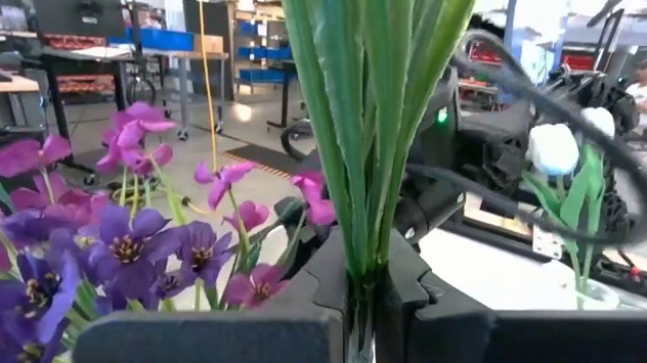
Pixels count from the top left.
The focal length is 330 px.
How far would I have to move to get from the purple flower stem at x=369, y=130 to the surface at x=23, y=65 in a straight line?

3.23 m

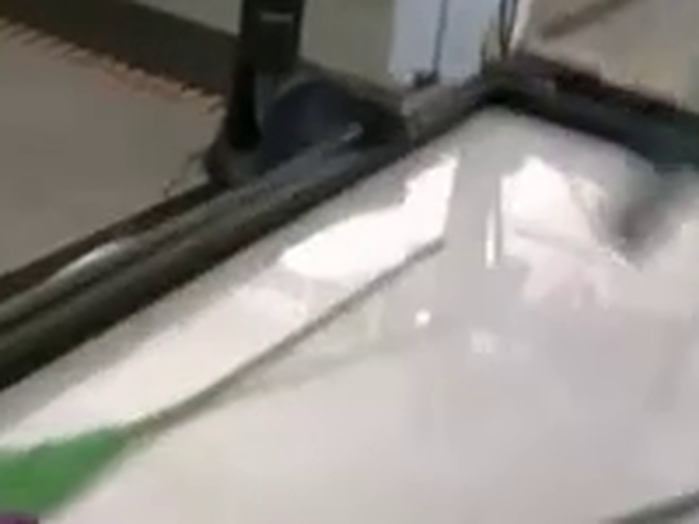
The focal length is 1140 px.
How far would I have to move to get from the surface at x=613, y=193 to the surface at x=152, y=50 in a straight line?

2.80 m

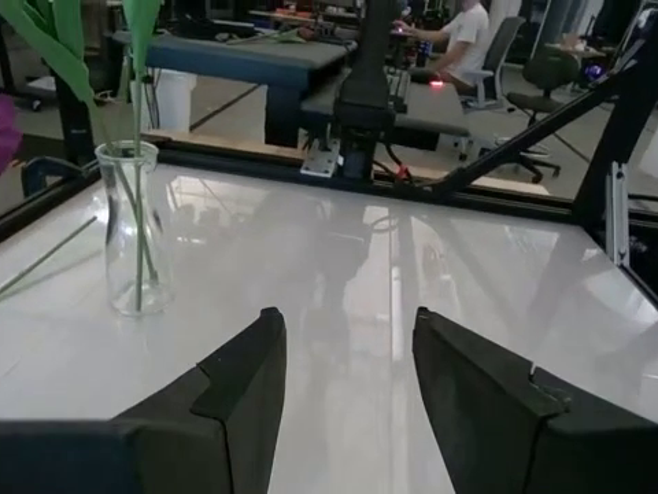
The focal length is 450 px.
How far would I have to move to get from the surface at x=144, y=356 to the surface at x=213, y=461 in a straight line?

0.33 m

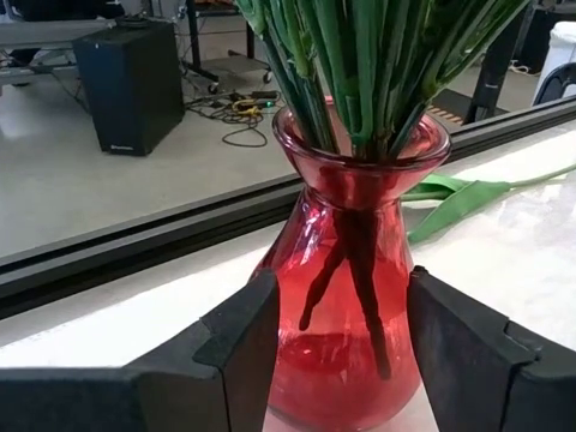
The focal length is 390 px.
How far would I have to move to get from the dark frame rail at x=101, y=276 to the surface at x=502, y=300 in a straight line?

0.20 m

